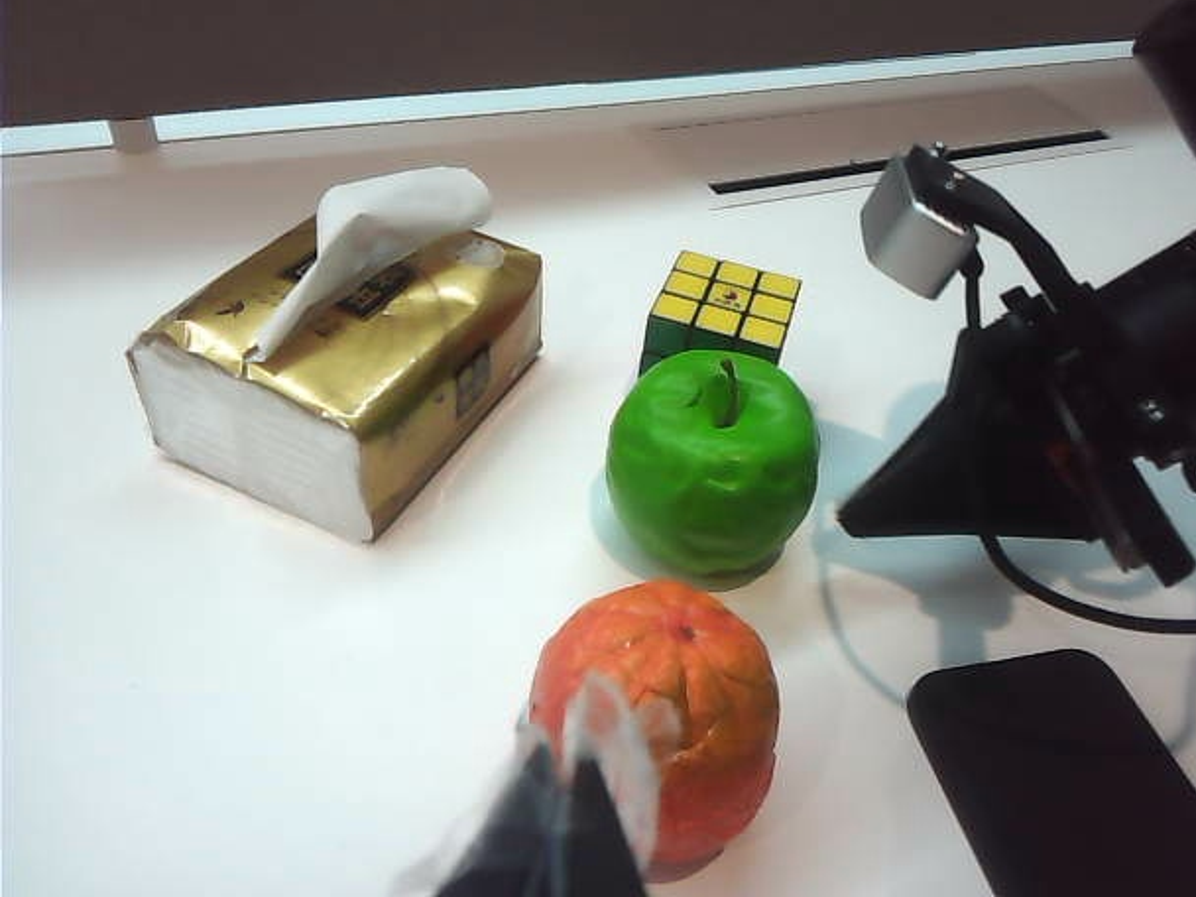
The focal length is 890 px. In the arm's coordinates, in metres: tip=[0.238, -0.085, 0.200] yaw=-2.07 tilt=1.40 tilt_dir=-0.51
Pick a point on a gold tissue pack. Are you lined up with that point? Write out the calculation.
Gold tissue pack: pixel (345, 374)
Where the gripper would land if it went straight down: below the image
Error right in the image ≈ -0.090 m
Error up in the image ≈ 0.204 m
Image right, in the arm's axes = (cos(yaw), sin(yaw)) = (cos(-2.07), sin(-2.07)) = (-0.479, -0.878)
Image up, in the arm's axes = (-sin(yaw), cos(yaw)) = (0.878, -0.479)
Move = error right · image right + error up · image up = -0.090 · (-0.479, -0.878) + 0.204 · (0.878, -0.479) = (0.222, -0.019) m
New position = tip + move = (0.238, -0.085) + (0.222, -0.019) = (0.460, -0.104) m
Distance to move = √(0.222² + (-0.019)²) = 0.223 m
Lined up (within 0.02 m)? 0.223 ≥ 0.02, so no
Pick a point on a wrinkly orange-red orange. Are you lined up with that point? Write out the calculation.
Wrinkly orange-red orange: pixel (659, 709)
Where the gripper would land if it went straight down: below the image
Error right in the image ≈ 0.020 m
Error up in the image ≈ 0.080 m
Image right, in the arm's axes = (cos(yaw), sin(yaw)) = (cos(-2.07), sin(-2.07)) = (-0.479, -0.878)
Image up, in the arm's axes = (-sin(yaw), cos(yaw)) = (0.878, -0.479)
Move = error right · image right + error up · image up = 0.020 · (-0.479, -0.878) + 0.080 · (0.878, -0.479) = (0.061, -0.056) m
New position = tip + move = (0.238, -0.085) + (0.061, -0.056) = (0.299, -0.141) m
Distance to move = √(0.061² + (-0.056)²) = 0.083 m
Lined up (within 0.02 m)? 0.083 ≥ 0.02, so no
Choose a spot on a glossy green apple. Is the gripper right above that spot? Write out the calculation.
Glossy green apple: pixel (715, 461)
Where the gripper would land if it went straight down: below the image
Error right in the image ≈ 0.039 m
Error up in the image ≈ 0.174 m
Image right, in the arm's axes = (cos(yaw), sin(yaw)) = (cos(-2.07), sin(-2.07)) = (-0.479, -0.878)
Image up, in the arm's axes = (-sin(yaw), cos(yaw)) = (0.878, -0.479)
Move = error right · image right + error up · image up = 0.039 · (-0.479, -0.878) + 0.174 · (0.878, -0.479) = (0.134, -0.118) m
New position = tip + move = (0.238, -0.085) + (0.134, -0.118) = (0.372, -0.203) m
Distance to move = √(0.134² + (-0.118)²) = 0.179 m
Lined up (within 0.02 m)? 0.179 ≥ 0.02, so no
